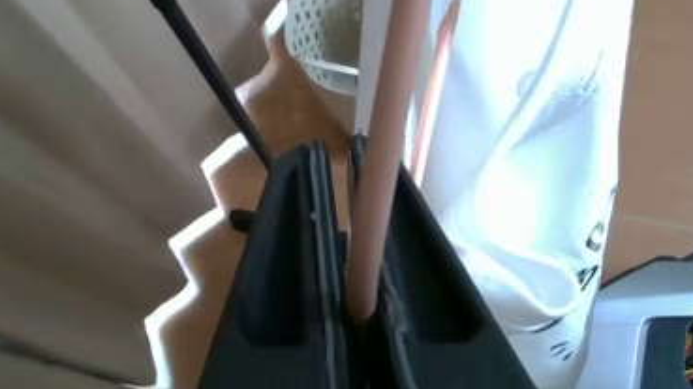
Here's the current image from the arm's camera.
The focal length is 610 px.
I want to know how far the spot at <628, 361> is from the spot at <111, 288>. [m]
around 0.811 m
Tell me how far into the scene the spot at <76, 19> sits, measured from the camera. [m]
around 0.789 m
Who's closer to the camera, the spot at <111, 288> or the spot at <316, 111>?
the spot at <111, 288>
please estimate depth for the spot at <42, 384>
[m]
around 0.896 m
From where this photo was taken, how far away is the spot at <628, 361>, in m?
around 0.858 m
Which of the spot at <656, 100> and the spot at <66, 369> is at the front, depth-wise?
the spot at <66, 369>
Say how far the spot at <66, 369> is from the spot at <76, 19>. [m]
around 0.560 m
